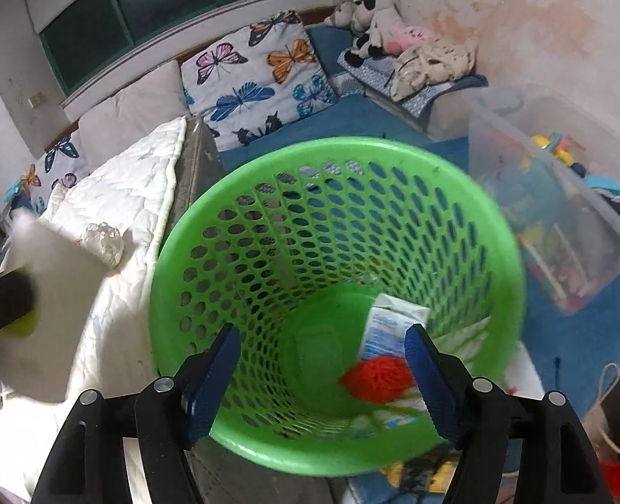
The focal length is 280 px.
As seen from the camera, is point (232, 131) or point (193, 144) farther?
point (232, 131)

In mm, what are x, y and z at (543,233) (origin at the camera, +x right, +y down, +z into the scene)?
(392, -32, 354)

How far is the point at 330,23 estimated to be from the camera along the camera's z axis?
956 mm

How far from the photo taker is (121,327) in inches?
7.36

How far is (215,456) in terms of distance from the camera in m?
0.146

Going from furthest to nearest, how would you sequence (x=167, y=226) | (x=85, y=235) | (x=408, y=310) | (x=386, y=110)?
1. (x=386, y=110)
2. (x=408, y=310)
3. (x=167, y=226)
4. (x=85, y=235)

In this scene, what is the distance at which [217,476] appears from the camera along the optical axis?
0.437 ft

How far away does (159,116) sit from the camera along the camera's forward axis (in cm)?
94.7

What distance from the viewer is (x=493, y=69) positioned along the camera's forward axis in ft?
1.853

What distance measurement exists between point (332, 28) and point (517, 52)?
829mm

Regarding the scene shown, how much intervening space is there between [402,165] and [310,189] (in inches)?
3.98

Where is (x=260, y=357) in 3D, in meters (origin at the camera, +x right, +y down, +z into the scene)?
(-0.058, 0.120, 0.305)

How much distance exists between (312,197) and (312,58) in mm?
1019

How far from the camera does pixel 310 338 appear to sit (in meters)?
0.389

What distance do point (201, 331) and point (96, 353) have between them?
102 millimetres

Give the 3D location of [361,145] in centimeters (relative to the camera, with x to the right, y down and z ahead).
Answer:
(4.8, -10.1, 25.1)

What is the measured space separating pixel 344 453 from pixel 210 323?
0.535 feet

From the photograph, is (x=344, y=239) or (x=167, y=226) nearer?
(x=167, y=226)

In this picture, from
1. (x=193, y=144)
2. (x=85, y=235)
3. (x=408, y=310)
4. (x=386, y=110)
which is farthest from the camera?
(x=386, y=110)

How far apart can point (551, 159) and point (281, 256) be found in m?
0.388

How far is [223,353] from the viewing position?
0.316ft

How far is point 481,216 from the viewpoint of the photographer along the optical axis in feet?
0.601

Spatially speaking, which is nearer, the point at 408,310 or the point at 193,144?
the point at 408,310
